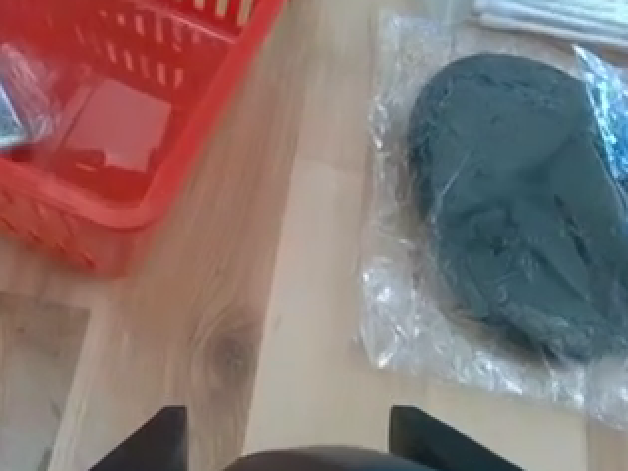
Which border of the frame, right or left, lies furthest from the dark grey round disc seen at (x=521, y=202)? Answer: left
Which side of the photo is the dark grey round disc seen at (x=521, y=202) not on, right or left? Answer: left
